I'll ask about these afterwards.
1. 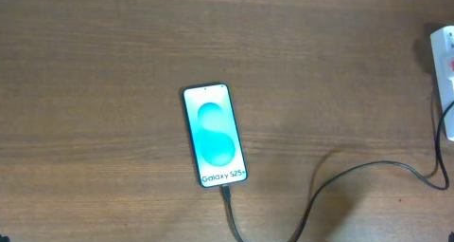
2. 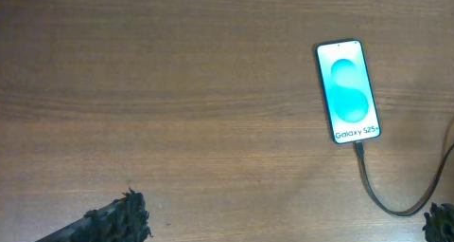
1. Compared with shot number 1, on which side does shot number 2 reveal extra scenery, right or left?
left
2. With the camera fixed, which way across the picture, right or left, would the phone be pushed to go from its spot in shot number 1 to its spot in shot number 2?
right
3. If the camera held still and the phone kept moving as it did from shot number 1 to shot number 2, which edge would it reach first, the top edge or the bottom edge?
the top edge
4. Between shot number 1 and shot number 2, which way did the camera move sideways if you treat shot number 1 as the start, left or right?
left
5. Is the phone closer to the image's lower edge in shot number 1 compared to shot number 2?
yes
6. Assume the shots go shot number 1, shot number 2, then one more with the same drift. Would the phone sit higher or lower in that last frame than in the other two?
higher
